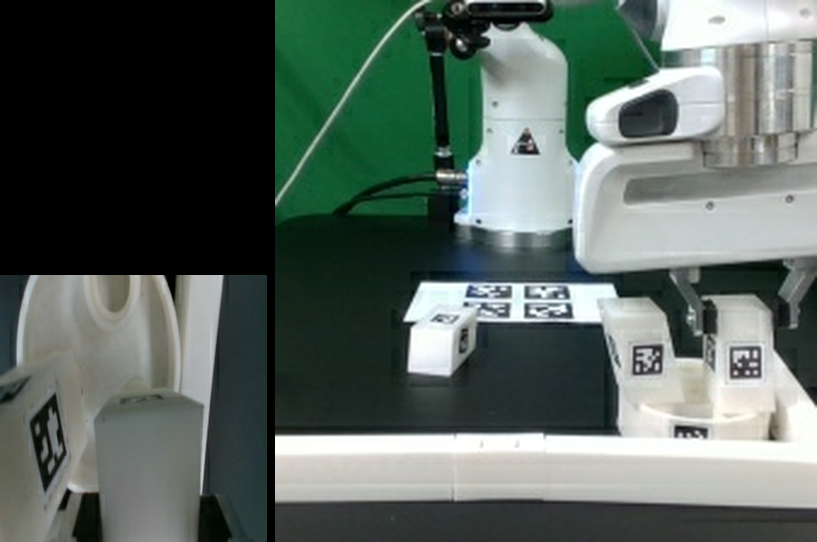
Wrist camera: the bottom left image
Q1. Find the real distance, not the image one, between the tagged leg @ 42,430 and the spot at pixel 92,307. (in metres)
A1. 0.058 m

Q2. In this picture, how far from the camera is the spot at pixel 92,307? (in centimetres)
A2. 12.3 cm

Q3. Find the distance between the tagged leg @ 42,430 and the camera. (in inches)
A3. 3.4 in

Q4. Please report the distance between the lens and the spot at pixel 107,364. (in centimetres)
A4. 13.7 cm

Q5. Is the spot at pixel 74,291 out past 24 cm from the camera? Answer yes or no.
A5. no

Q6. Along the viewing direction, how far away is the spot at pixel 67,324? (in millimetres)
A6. 129 mm

